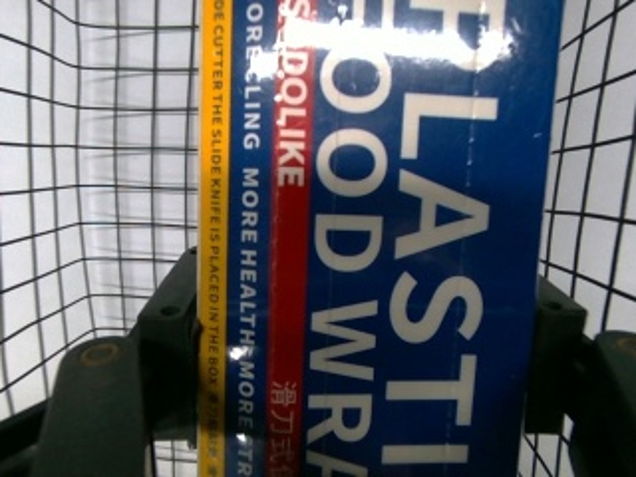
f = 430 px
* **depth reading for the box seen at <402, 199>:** 55 mm
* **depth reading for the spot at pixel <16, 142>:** 148 mm
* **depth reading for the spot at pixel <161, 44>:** 141 mm
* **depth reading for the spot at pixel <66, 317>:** 163 mm
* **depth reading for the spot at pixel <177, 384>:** 66 mm
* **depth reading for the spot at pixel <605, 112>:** 127 mm
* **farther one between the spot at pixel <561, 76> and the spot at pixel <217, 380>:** The spot at pixel <561, 76>
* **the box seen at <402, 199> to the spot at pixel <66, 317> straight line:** 157 mm
